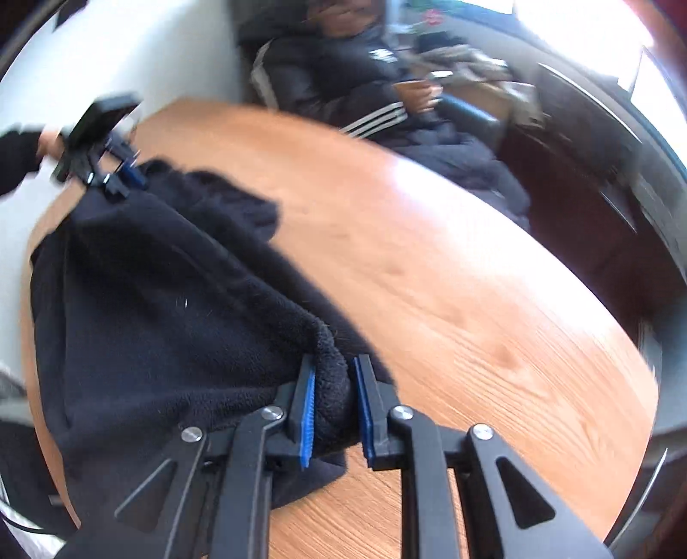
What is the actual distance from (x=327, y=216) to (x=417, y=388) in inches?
7.81

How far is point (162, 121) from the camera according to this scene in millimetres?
491

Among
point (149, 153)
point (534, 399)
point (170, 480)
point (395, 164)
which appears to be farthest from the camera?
point (149, 153)

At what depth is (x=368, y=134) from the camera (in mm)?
498

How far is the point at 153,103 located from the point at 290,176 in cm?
73.0

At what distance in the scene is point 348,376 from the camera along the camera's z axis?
11.0 centimetres

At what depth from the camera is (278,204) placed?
0.298 metres

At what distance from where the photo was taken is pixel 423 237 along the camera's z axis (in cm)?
26.9

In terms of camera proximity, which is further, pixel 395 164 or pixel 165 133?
pixel 165 133

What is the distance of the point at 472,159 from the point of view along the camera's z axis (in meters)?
0.527

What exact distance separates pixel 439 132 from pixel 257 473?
0.757 metres

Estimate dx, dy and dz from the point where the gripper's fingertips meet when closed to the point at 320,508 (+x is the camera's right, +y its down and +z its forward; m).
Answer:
(-0.012, 0.136, 0.035)

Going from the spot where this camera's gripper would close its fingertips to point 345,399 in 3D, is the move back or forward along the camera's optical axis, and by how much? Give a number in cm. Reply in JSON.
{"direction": "back", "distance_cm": 2.9}

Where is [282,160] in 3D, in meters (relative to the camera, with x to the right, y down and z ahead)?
(-0.074, -0.190, 0.340)

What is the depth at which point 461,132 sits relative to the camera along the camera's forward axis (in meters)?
0.628

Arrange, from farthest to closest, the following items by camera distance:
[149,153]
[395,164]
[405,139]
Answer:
[405,139] > [149,153] > [395,164]

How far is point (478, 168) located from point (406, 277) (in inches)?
19.32

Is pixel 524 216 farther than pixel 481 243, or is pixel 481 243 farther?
pixel 524 216

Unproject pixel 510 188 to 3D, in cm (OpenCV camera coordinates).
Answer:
(48.1, -28.7, 56.9)

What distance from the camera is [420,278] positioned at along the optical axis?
0.814 ft

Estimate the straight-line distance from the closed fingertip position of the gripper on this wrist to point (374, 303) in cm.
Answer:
11.9

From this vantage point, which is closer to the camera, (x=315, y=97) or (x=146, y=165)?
(x=146, y=165)

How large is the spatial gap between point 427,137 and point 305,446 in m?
0.686

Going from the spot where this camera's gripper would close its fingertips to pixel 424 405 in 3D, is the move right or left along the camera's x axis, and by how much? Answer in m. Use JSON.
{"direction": "right", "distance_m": 0.073}

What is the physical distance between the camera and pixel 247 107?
1.468ft

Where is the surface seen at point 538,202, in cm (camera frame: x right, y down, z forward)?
(83.3, -37.4, 80.3)

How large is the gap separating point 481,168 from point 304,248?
0.542 metres
